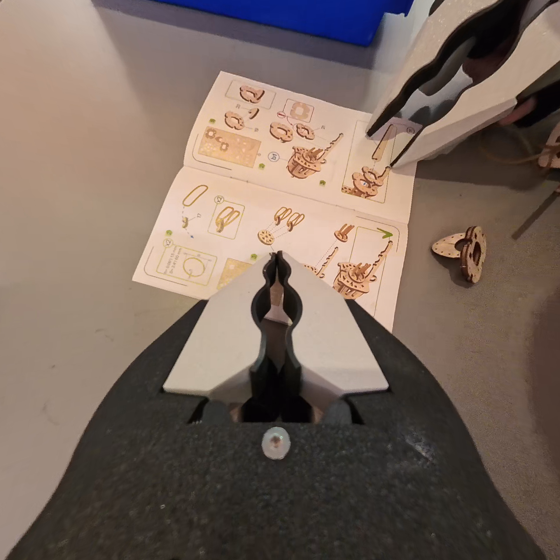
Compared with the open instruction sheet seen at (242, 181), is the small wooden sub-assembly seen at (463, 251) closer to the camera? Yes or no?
yes
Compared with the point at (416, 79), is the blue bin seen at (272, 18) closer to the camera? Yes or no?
no
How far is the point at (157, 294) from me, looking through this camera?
Roughly 0.15m from the viewpoint.
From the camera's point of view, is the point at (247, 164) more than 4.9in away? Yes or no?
yes
